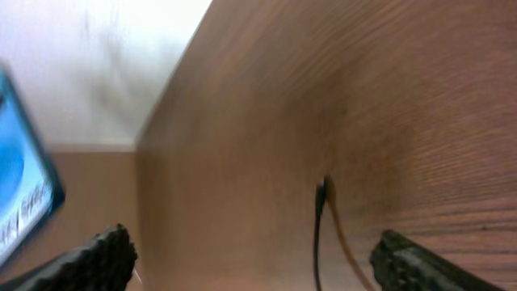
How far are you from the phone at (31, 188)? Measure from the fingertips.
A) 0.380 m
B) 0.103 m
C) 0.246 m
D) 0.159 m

D) 0.159 m

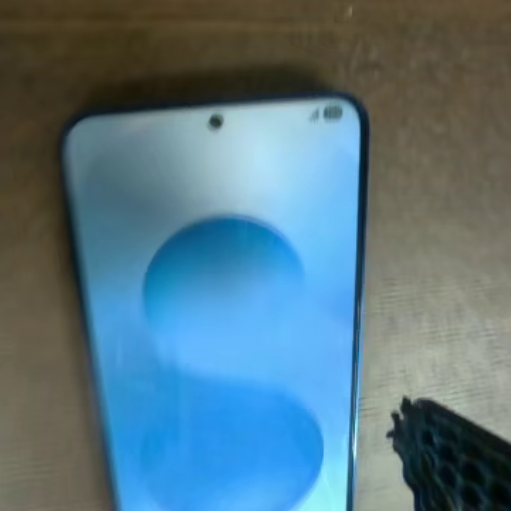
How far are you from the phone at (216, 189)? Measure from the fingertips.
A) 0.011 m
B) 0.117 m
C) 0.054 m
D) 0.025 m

C) 0.054 m

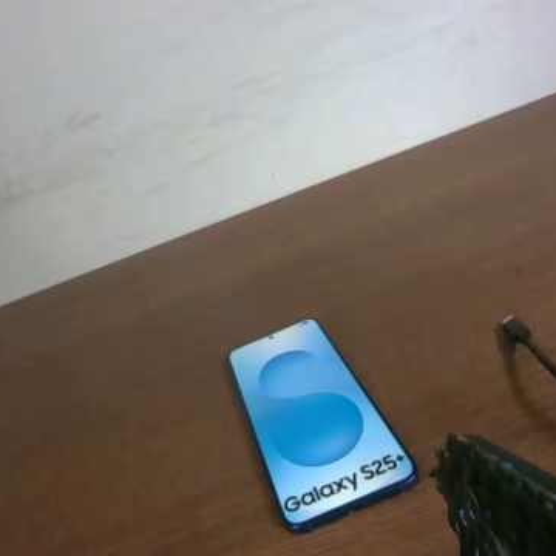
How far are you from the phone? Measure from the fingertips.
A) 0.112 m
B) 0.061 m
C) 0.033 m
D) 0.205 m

D) 0.205 m

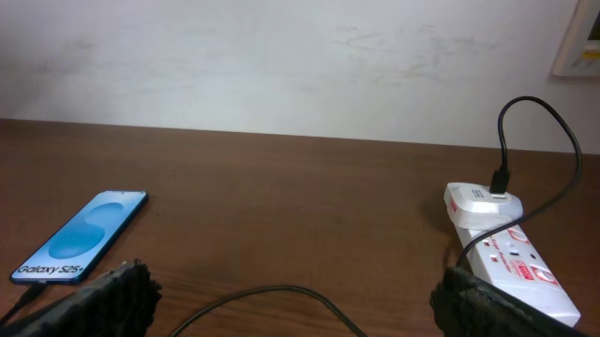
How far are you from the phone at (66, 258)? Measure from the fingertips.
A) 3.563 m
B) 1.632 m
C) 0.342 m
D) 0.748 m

C) 0.342 m

